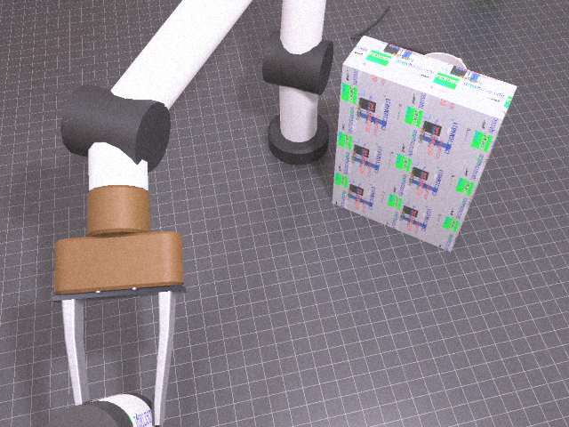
Q: Does the surface at 227,165 fall at a range of less than 2m from the camera?
A: yes
Q: Tell which is farther away: the surface at 471,192 or the surface at 368,211. Tell me briefly.
A: the surface at 368,211
Q: Say the depth of the box at 413,139. Tell me briefly.
A: 0.718m.
Q: Looking at this photo, what's the depth of the surface at 285,123? Tell me briefly.
A: Close to 0.910m.
Q: Distance between the surface at 471,192 and the box at 413,139 please
Tell me briefly.
A: 0.103m or so.
Q: Find the distance between the surface at 281,105 and the camera. Tell me briefly.
A: Estimated at 0.892m.
